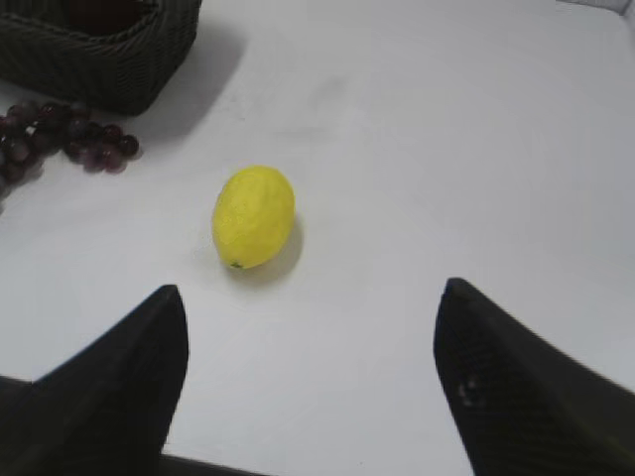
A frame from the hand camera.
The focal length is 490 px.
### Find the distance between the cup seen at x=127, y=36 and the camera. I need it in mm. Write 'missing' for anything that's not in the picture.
missing

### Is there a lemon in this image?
yes

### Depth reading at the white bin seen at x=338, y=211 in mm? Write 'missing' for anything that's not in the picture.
missing

